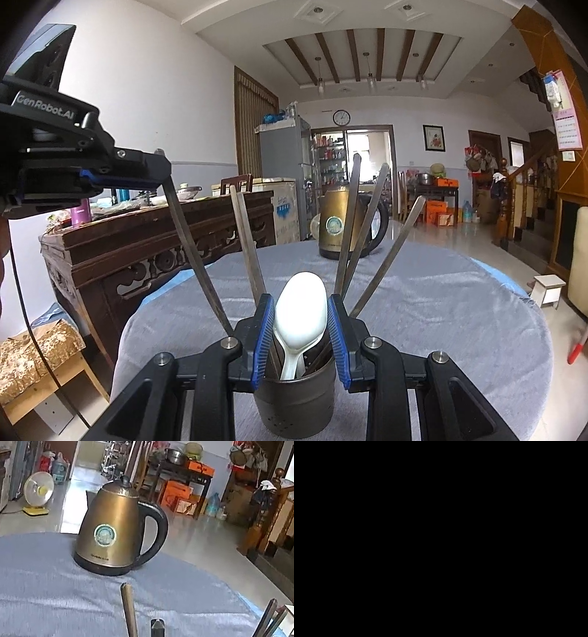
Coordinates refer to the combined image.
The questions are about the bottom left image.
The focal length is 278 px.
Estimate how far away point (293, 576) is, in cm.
273.2
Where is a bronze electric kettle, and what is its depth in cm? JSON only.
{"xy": [117, 529], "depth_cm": 62.6}
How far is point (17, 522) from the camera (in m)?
2.277
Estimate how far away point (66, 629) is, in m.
0.458
